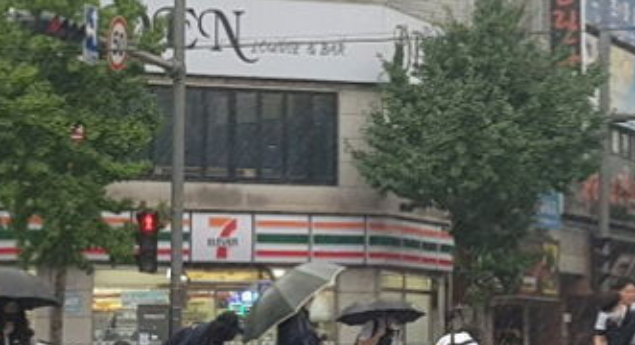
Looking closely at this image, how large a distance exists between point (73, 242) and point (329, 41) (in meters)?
7.55

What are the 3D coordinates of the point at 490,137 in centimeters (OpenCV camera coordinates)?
(342, -70, 3455)

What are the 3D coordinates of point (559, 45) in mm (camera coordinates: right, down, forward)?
(5308, -2798, 38395)

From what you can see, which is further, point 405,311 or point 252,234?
point 252,234

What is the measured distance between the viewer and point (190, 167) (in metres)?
34.9

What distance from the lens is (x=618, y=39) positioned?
155ft

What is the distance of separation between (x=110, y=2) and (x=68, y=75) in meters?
2.68

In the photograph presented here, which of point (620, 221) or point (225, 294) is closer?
point (225, 294)

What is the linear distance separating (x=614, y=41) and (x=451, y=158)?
14.1 metres

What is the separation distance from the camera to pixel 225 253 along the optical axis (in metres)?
34.7

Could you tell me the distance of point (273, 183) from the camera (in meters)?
35.3

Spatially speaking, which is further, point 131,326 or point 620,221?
point 620,221

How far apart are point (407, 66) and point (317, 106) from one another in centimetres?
205

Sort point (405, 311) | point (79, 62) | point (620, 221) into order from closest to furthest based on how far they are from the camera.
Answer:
point (405, 311)
point (79, 62)
point (620, 221)

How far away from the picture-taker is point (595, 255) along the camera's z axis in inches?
1769

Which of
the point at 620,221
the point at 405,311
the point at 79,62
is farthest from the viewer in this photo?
the point at 620,221

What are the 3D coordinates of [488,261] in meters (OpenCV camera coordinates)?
(3.53, 1.84, 35.91)

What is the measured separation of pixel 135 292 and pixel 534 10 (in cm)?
1392

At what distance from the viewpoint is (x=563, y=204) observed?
43479 mm

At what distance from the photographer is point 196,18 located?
115ft

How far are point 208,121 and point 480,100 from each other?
18.0ft

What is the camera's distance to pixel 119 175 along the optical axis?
3072 cm

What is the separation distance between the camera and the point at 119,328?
34.5m
